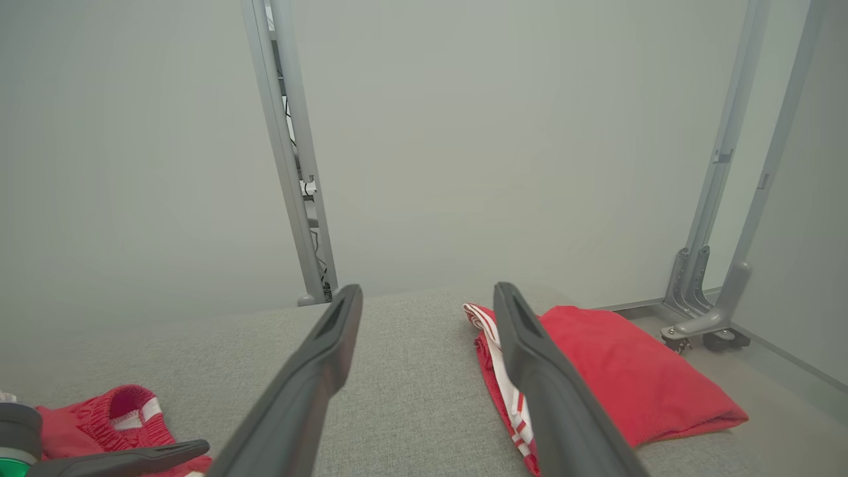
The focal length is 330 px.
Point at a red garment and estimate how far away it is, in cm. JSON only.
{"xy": [664, 403], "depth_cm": 22.8}
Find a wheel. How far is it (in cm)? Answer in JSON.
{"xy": [717, 343], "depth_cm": 81.3}
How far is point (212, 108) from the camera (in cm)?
59.0
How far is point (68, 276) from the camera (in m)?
0.621
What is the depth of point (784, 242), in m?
0.675
